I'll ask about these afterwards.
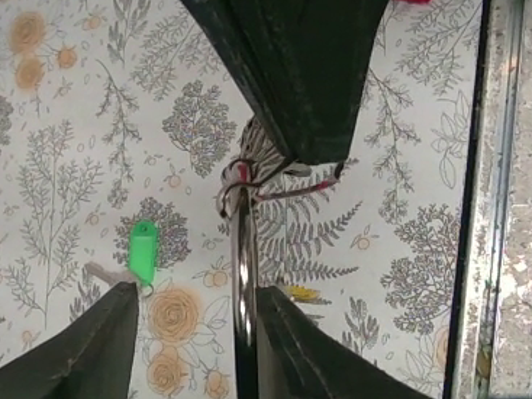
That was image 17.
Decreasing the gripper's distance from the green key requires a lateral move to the left.
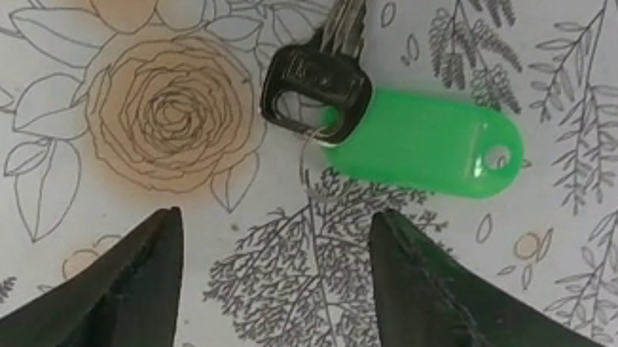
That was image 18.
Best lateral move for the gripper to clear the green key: left.
